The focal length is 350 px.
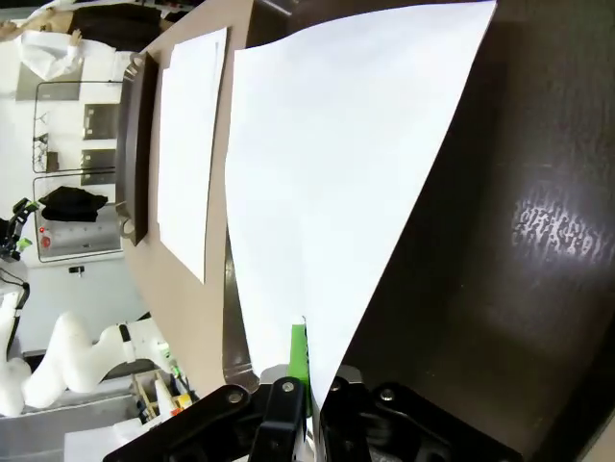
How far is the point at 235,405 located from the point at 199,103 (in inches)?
15.29

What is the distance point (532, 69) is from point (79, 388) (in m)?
1.071

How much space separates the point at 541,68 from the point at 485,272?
0.094m

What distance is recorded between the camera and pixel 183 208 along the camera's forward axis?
18.02 inches

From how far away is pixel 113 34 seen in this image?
159.6cm

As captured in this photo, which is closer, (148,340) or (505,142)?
(505,142)

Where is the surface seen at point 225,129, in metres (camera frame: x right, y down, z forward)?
(-0.087, -0.116, 0.339)

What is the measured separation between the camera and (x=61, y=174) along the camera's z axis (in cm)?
354.4

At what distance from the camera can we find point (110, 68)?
342.4cm

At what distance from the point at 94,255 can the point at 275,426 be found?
5.112 metres

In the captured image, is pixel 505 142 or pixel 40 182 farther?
pixel 40 182

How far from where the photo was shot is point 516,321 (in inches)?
5.14

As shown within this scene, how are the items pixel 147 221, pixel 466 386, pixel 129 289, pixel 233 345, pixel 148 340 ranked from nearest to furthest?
pixel 466 386
pixel 233 345
pixel 147 221
pixel 148 340
pixel 129 289

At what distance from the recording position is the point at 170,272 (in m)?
0.541

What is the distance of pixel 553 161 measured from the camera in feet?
0.368

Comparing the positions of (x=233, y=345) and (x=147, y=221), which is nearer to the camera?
(x=233, y=345)

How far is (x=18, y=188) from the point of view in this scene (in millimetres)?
3193

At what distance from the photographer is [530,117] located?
0.384 ft

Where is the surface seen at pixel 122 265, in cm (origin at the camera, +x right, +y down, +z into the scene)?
(-270.8, 33.2, 453.1)

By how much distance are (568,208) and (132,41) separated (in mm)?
2323

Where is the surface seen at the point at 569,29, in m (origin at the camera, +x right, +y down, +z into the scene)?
(0.107, -0.088, 0.093)

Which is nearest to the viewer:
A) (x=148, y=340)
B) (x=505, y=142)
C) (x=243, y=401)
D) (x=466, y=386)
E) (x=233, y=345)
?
(x=243, y=401)

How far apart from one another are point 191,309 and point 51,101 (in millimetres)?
4342
